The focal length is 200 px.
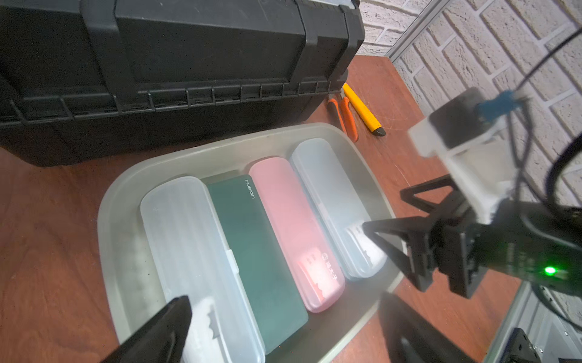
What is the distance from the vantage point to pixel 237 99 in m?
0.238

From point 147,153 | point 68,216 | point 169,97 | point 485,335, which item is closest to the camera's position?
point 169,97

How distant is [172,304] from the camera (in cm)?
8.3

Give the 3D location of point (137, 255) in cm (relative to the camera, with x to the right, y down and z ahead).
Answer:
(-15.7, 6.7, 21.4)

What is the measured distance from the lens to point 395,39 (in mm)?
646

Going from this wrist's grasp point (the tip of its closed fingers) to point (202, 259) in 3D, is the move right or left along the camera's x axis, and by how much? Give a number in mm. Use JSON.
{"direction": "left", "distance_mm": 94}

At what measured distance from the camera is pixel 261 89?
0.803ft

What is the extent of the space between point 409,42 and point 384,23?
139mm

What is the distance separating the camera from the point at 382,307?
3.62 inches

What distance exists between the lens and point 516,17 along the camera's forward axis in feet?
1.550

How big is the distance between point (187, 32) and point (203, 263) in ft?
0.679

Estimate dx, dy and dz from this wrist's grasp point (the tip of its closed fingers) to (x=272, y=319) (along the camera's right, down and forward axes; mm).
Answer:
(-17, 95, 142)

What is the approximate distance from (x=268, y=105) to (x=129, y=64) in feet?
0.515

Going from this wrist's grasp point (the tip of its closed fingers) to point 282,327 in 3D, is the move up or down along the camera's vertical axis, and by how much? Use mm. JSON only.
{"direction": "down", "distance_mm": 104}

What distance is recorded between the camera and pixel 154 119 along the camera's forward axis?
0.698ft

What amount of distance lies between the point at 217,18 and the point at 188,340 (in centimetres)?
28.3

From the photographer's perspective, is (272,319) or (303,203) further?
(303,203)

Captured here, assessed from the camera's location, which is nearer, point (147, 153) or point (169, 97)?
point (169, 97)

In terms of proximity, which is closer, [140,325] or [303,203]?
[140,325]

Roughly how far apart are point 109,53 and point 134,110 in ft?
0.163

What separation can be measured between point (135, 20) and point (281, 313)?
29.0cm

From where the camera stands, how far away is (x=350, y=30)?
9.88 inches

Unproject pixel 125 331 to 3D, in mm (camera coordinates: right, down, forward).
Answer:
(-128, 107, 161)

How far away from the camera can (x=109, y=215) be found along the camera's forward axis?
183mm

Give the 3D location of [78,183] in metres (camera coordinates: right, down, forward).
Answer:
(-0.240, -0.005, 0.234)

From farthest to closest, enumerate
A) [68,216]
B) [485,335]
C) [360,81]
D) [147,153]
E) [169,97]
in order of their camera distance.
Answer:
[360,81] → [485,335] → [147,153] → [68,216] → [169,97]

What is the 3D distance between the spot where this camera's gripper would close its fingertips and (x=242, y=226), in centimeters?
17.8
